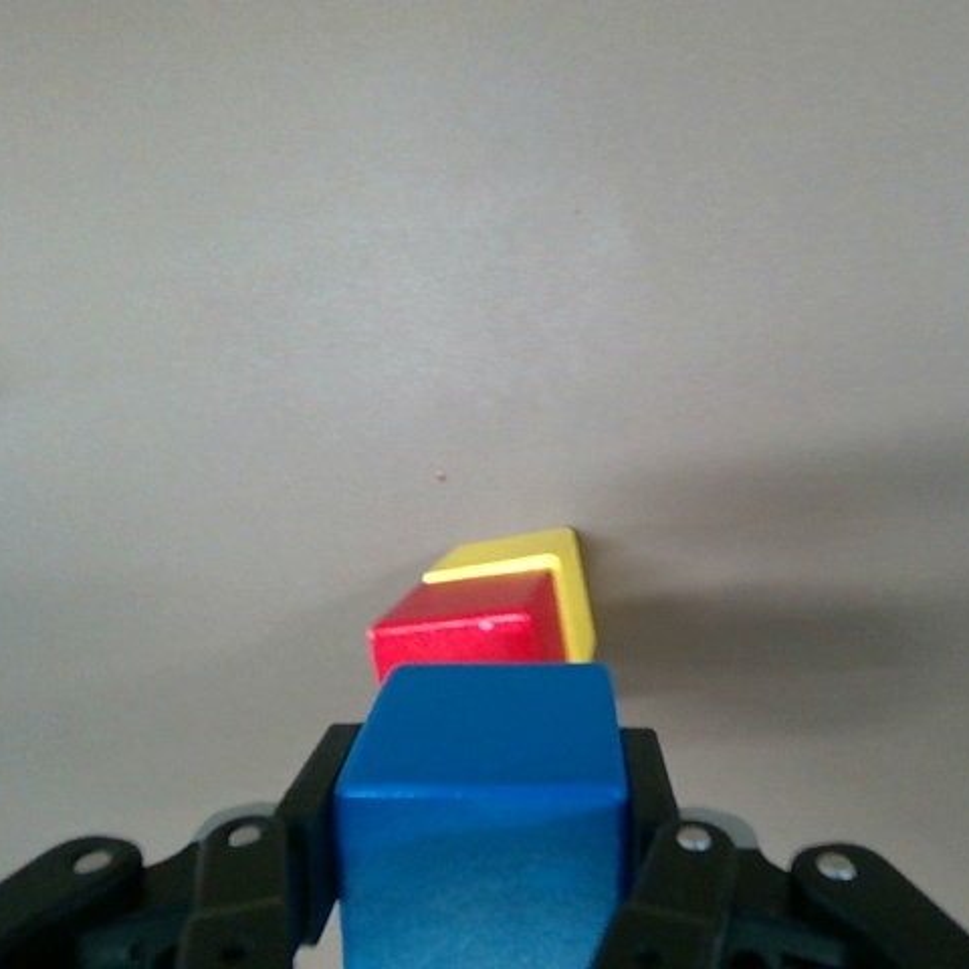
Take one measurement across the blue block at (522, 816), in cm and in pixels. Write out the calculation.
Real size ≈ 4.7 cm
Edge pixels: (336, 816), (624, 816)
Apparent size = 624 - 336 = 288 px
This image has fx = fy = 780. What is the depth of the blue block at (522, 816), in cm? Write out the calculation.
Distance = focal length × real size / apparent size = 780 × 4.7 / 288 = 12.7 cm
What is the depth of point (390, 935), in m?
0.128
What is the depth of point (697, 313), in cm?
29.1
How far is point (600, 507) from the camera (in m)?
0.307
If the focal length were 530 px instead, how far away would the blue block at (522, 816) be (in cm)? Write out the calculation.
Distance = focal length × real size / apparent size = 530 × 4.7 / 288 = 8.6 cm
